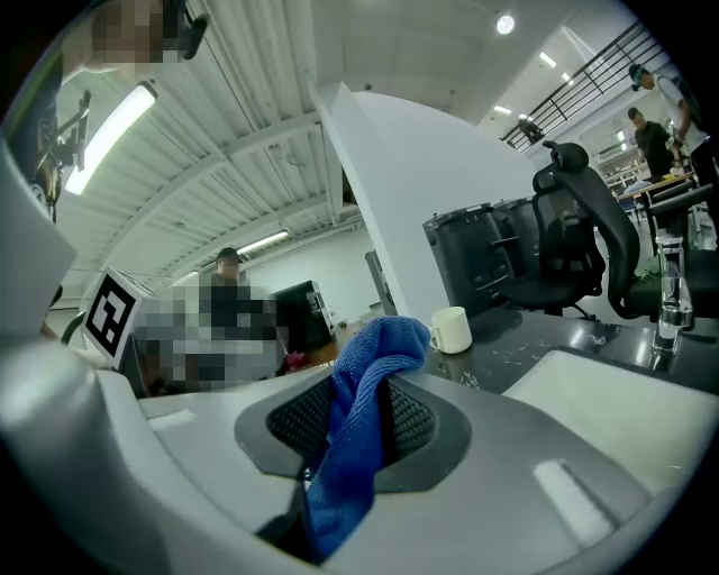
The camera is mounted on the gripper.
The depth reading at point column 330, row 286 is 425 cm.
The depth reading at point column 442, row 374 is 31 cm.
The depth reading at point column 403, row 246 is 84 cm.
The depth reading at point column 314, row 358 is 100 cm.
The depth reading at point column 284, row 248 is 396 cm.
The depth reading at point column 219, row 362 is 11 cm.
